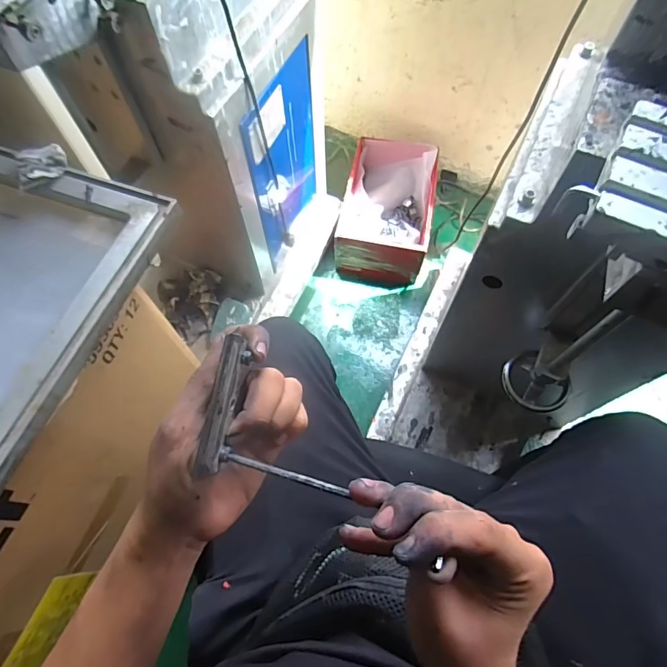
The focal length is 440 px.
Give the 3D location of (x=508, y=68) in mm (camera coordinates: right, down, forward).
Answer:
(405, -613, 1027)

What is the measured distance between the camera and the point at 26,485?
484 mm

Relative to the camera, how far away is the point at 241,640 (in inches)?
15.73

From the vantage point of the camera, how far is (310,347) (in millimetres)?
639

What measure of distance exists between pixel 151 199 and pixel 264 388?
1.190 feet

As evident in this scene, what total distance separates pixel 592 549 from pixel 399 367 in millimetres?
655

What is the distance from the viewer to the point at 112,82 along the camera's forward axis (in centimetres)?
62.2

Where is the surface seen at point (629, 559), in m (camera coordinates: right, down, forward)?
(0.295, 0.226, 0.444)

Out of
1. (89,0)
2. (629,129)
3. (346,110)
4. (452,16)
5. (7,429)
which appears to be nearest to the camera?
(629,129)

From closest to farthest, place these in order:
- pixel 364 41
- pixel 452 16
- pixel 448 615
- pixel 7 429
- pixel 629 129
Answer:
pixel 448 615 < pixel 629 129 < pixel 7 429 < pixel 452 16 < pixel 364 41

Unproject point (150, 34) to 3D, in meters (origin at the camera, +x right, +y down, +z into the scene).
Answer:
(-0.222, -0.363, 0.539)

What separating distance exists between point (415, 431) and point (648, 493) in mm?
510

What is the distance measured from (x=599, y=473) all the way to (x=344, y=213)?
2.969 ft

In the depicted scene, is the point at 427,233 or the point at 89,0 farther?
the point at 427,233

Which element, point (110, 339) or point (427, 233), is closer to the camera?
point (110, 339)

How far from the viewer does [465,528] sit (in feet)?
0.672

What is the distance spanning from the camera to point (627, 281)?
335 mm

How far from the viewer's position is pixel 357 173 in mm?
1257

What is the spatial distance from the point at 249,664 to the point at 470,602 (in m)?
0.208

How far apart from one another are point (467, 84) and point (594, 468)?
3.227ft

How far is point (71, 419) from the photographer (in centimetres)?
52.6

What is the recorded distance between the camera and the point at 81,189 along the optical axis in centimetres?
53.2
